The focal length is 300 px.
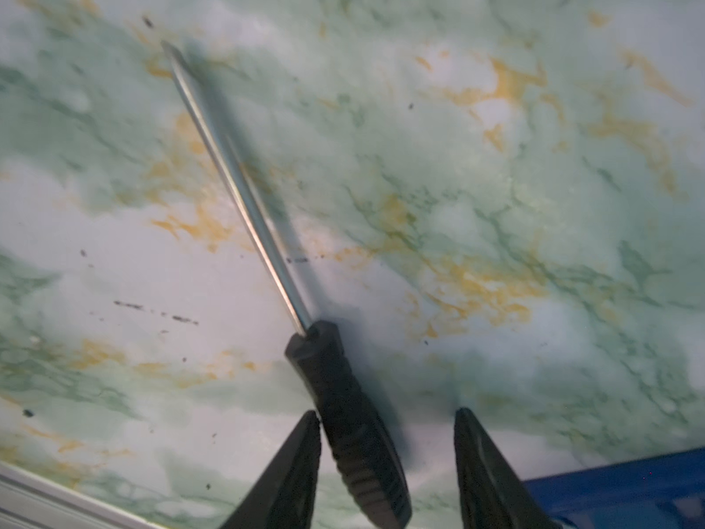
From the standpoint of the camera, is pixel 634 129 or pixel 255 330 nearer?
pixel 634 129

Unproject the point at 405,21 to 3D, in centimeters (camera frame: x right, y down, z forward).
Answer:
(1.1, -4.8, 6.0)

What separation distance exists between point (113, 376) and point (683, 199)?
0.590 feet

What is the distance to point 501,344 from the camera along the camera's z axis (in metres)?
0.086

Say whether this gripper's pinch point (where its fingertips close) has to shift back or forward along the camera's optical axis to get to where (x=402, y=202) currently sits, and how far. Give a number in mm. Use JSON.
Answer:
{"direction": "back", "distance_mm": 21}

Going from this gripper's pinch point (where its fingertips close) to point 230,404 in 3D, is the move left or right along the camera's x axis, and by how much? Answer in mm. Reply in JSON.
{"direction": "left", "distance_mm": 51}

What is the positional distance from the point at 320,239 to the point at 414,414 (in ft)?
0.216

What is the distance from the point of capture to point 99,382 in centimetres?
11.8

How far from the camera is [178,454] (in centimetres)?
12.9

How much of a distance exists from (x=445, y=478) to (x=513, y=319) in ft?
0.228

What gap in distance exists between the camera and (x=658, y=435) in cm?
9.0

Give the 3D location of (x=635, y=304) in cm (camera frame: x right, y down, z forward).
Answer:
(7.8, 1.0, 7.5)

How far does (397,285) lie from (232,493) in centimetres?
11.9

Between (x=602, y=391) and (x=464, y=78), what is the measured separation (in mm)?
96

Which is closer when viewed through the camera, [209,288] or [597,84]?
[597,84]

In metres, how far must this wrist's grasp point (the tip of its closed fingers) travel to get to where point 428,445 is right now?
0.027

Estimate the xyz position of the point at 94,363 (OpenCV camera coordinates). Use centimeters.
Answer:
(-9.0, 3.2, 11.4)

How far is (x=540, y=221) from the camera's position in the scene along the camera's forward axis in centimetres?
7.0

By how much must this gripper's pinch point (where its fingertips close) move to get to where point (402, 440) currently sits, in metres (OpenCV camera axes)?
(0.011, 0.012, 0.012)

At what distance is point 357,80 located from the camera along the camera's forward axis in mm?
66

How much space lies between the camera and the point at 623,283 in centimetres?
7.3

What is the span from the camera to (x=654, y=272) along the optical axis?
0.070 m

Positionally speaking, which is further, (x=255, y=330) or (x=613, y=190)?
(x=255, y=330)

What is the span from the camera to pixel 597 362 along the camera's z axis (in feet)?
0.272

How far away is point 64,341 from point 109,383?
0.065ft
